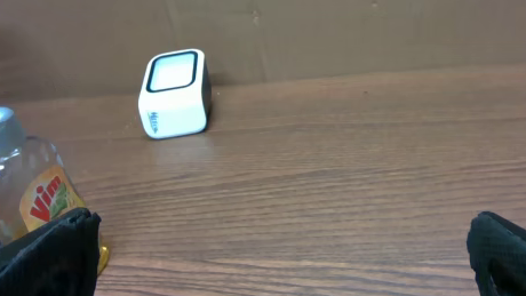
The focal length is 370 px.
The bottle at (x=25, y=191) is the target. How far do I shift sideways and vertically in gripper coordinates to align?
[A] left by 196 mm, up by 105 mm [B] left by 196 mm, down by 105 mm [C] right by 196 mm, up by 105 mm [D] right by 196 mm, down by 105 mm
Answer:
B
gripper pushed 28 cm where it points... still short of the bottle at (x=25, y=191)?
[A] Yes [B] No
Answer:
B
